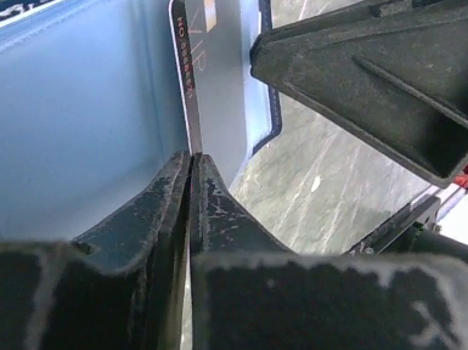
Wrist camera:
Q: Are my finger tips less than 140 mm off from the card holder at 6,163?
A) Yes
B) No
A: A
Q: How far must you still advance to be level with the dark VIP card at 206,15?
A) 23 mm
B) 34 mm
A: B
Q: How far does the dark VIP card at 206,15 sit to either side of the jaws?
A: left: 3 mm
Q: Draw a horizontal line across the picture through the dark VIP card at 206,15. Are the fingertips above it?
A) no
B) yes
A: A
